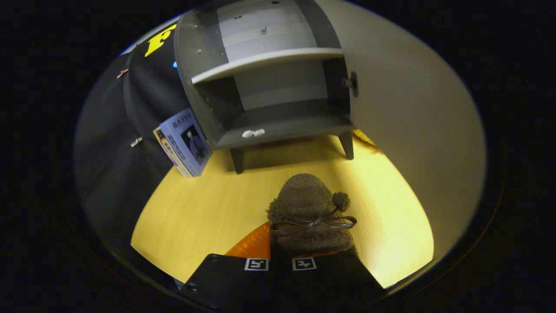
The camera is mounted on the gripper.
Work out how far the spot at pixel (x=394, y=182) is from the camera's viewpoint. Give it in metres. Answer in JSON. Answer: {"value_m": 0.263}
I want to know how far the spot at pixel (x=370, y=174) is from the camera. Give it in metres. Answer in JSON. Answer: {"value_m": 0.305}
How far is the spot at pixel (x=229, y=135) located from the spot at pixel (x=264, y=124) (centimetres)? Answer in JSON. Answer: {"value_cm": 10.4}
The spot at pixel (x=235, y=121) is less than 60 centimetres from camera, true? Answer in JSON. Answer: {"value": true}
